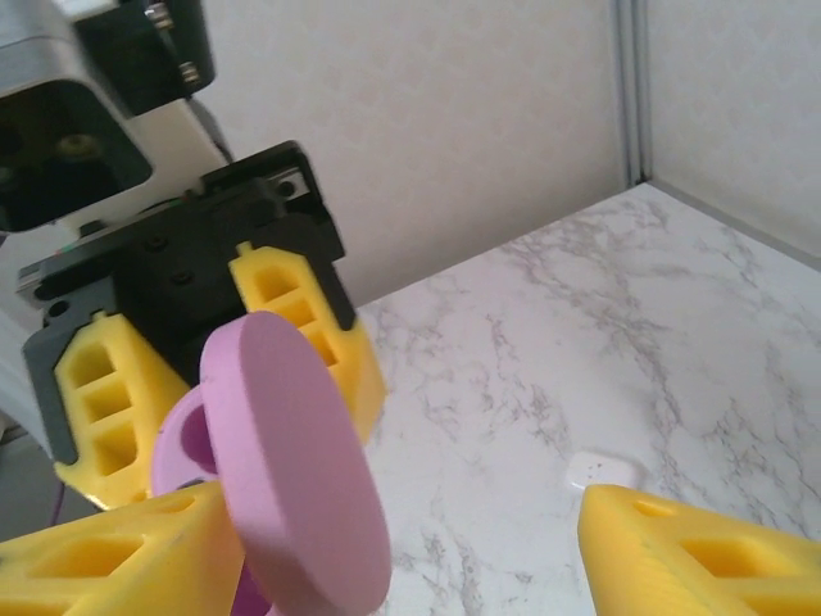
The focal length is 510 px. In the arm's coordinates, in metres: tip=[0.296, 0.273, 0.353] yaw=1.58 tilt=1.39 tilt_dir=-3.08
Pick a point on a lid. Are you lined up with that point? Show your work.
Lid: at (295, 463)
Spot straight below the gripper: below the image
Gap right in the image: about -0.013 m
Gap up in the image: about -0.004 m
Image right, in the arm's axes = (cos(yaw), sin(yaw)) = (cos(1.58), sin(1.58)) = (-0.009, 1.000)
Image up, in the arm's axes = (-sin(yaw), cos(yaw)) = (-1.000, -0.009)
Move = gap right * image right + gap up * image up = -0.013 * (-0.009, 1.000) + (-0.004) * (-1.000, -0.009) = (0.004, -0.013) m
New position = tip + move = (0.296, 0.273) + (0.004, -0.013) = (0.300, 0.260) m
Distance to move = sqrt(0.004^2 + (-0.013)^2) = 0.014 m
Lined up (within 0.02 m)? 0.014 < 0.02, so yes
